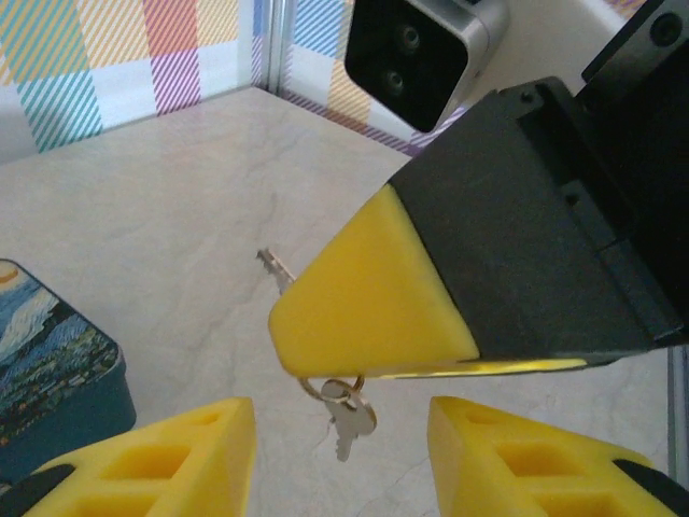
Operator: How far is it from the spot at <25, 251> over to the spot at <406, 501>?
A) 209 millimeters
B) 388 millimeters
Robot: B
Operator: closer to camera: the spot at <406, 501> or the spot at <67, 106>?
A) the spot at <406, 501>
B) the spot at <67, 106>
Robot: A
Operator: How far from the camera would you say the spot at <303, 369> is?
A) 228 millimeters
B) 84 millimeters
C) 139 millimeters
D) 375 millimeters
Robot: B
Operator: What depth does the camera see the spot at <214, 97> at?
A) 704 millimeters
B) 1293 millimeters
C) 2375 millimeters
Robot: A
